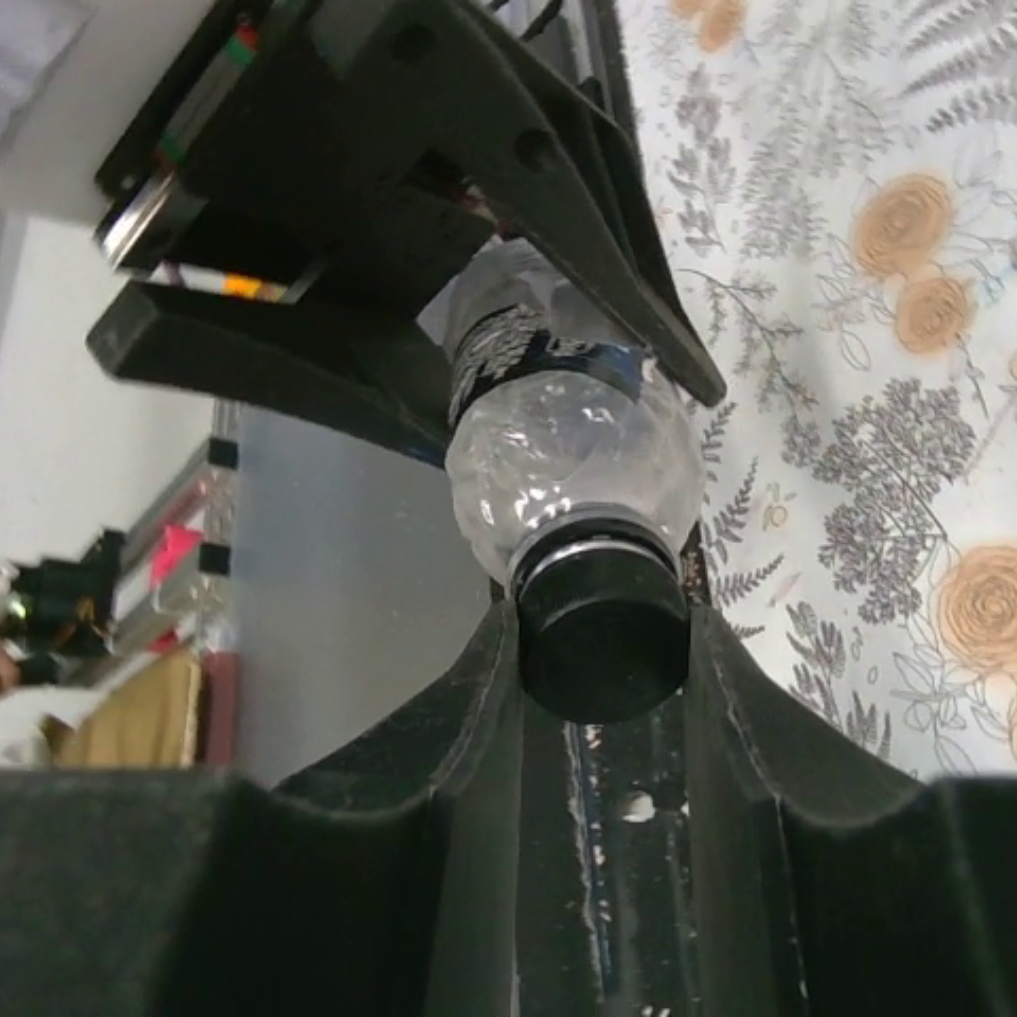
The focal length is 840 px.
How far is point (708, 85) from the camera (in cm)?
40.2
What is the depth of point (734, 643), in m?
0.120
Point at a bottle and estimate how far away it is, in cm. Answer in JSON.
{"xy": [575, 475], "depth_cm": 15.6}
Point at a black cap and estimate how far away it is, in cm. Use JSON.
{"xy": [604, 609], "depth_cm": 13.4}
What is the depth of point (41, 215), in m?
0.156
